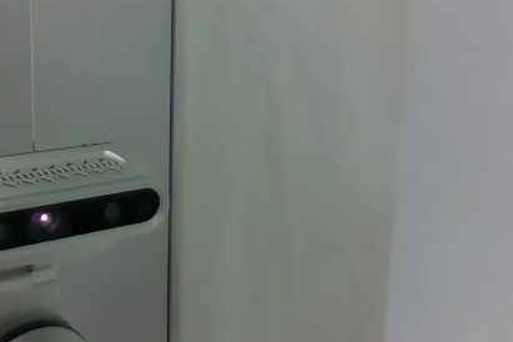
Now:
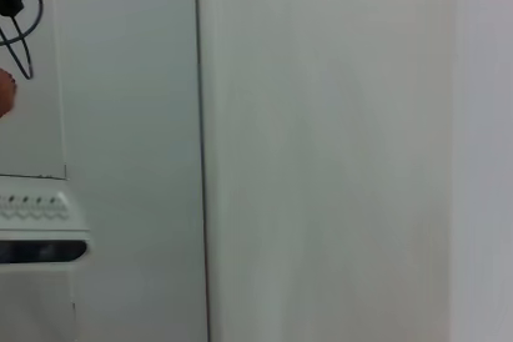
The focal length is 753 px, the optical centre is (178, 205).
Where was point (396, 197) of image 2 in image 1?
[350, 197]
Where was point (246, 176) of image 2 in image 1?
[212, 167]
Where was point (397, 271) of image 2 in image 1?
[348, 268]
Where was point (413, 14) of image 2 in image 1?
[376, 20]
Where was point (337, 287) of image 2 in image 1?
[292, 280]
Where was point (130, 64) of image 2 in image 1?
[103, 48]
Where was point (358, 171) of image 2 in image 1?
[317, 169]
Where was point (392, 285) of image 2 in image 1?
[342, 280]
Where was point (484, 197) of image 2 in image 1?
[424, 204]
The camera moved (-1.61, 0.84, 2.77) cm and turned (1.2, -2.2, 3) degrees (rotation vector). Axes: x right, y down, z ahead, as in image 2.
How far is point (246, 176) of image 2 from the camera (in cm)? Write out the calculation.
Same point in image 1: (212, 167)
Lens distortion: small
With the camera's turn undone = (212, 167) rotated by (-1.2, 2.2, -3) degrees = (239, 180)
Disparity in x = 239 - 246 = -7 px, too small to triangulate
Depth: about 187.7 cm
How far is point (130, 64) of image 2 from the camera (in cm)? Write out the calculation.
Same point in image 1: (103, 48)
Lens distortion: small
With the camera's turn undone = (103, 48) rotated by (-1.2, 2.2, -3) degrees = (125, 68)
Disparity in x = 125 - 130 = -5 px, too small to triangulate
Depth: about 215.5 cm
